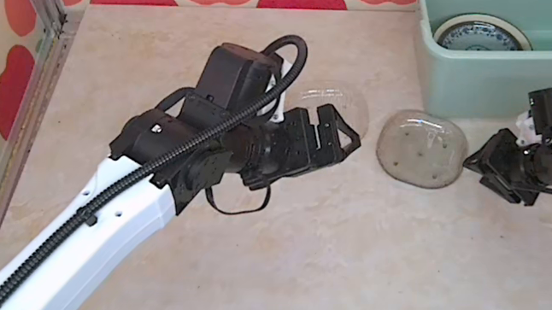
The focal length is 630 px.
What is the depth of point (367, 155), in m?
1.03
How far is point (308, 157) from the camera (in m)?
0.65
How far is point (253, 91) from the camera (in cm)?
59.0
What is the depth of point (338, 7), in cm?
126.1
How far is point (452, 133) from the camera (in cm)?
104.9
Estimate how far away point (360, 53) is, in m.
1.18
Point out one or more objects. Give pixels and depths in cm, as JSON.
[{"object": "clear grey glass plate", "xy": [418, 148], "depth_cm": 104.7}]
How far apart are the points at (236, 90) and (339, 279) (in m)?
0.44
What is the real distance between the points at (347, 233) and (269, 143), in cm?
36.1
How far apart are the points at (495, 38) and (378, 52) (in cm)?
21.4
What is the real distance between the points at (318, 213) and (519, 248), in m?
0.31
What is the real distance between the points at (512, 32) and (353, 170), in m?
0.39
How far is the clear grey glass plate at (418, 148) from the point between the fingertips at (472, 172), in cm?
10.6
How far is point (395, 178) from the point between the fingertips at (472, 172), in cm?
12.1
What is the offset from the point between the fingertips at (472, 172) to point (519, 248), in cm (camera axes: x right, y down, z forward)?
5.9, 10.8, -4.5
